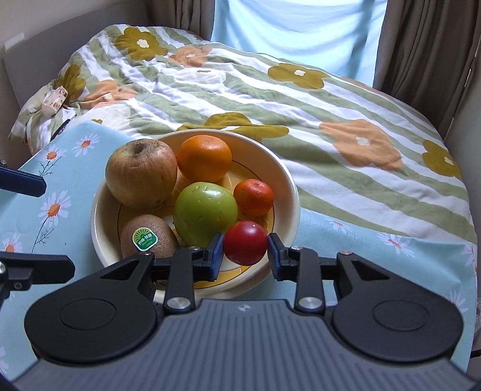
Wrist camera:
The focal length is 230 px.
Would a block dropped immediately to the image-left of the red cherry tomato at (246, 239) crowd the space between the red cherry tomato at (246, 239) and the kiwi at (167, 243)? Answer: yes
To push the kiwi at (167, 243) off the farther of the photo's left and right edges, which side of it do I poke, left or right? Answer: left
